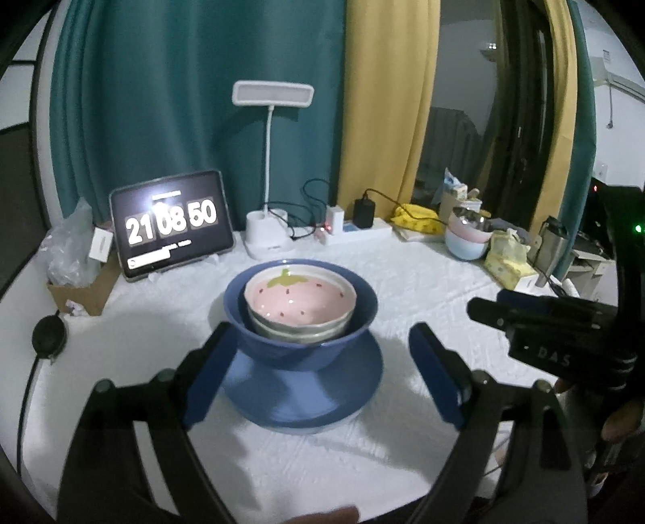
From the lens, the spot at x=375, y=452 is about 19.7 cm away.
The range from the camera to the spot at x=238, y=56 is 34.9 cm.
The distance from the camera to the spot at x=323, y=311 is 28.5 cm.
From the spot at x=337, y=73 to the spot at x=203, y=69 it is 29.3 cm.
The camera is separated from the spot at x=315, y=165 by 55.2 cm.
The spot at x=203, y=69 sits 34.9 cm from the camera.
